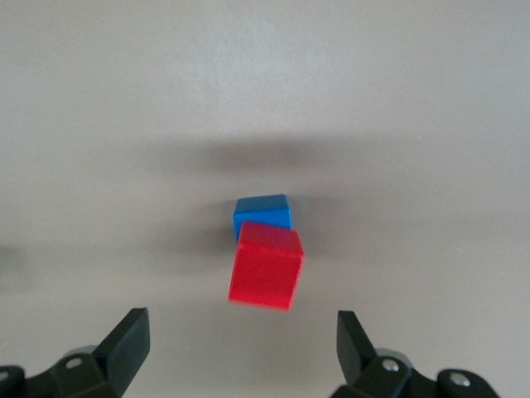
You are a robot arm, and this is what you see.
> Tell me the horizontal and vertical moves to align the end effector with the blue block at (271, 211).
To aim the arm at the blue block at (271, 211), jog it 0.6 inches to the right and 1.4 inches up.
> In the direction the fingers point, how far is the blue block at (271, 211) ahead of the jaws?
The along-axis distance from the fingertips to the blue block at (271, 211) works out to 5.1 inches.
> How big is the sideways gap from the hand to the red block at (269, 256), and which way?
The left-right offset of the red block at (269, 256) with respect to the end effector is 0.5 inches to the right.
